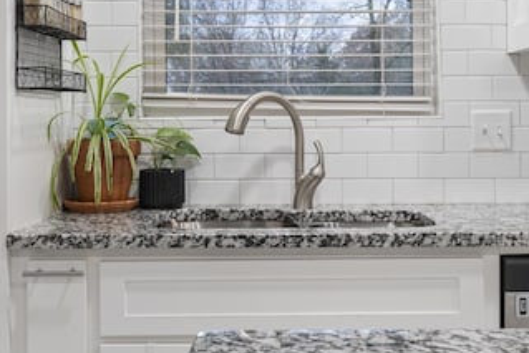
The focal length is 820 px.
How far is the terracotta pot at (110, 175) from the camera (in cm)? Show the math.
Edges: (71, 170), (134, 170)
Physical span ~ 18.7 cm
Span in the image = 134 - 71 = 63 px
Distance = focal length * physical span / span in the image = 820 * 18.7 / 63 = 243.4 cm
